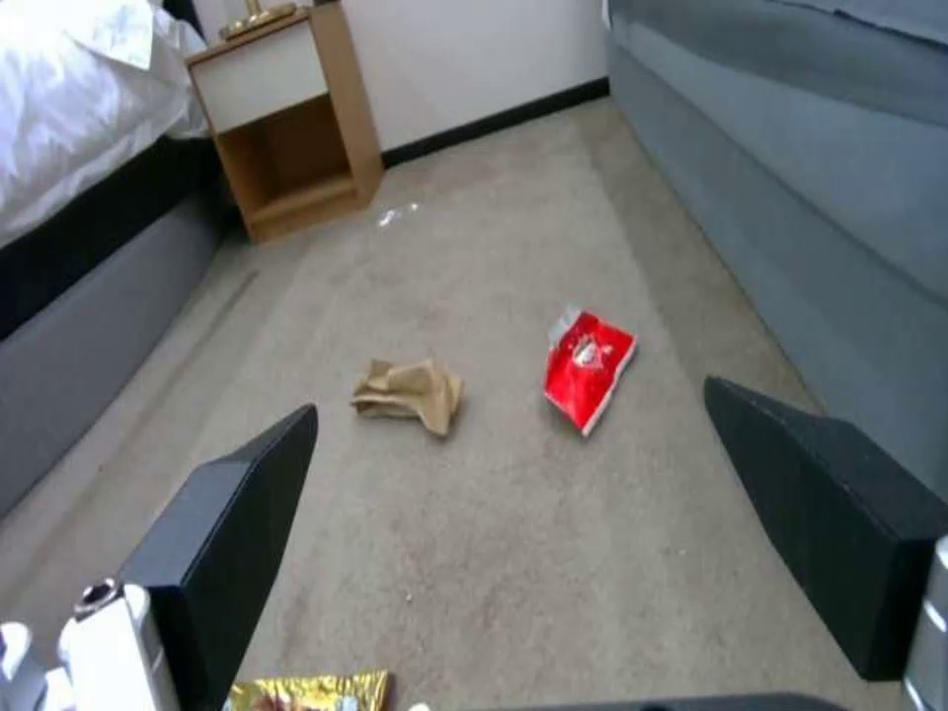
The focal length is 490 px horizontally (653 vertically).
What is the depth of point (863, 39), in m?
0.363
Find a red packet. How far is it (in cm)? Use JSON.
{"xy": [591, 352], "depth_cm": 64.7}
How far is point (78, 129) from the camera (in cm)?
102.9
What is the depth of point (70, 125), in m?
1.012
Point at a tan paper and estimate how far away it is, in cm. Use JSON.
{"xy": [423, 391], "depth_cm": 67.7}
